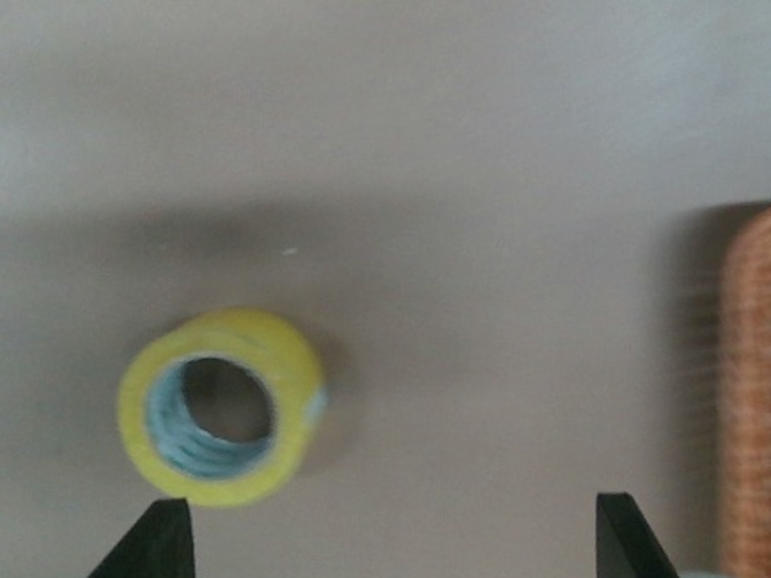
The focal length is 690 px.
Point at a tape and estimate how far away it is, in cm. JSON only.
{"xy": [190, 463], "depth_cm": 37.1}
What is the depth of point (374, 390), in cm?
41.4
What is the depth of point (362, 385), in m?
0.413
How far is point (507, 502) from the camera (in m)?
0.422
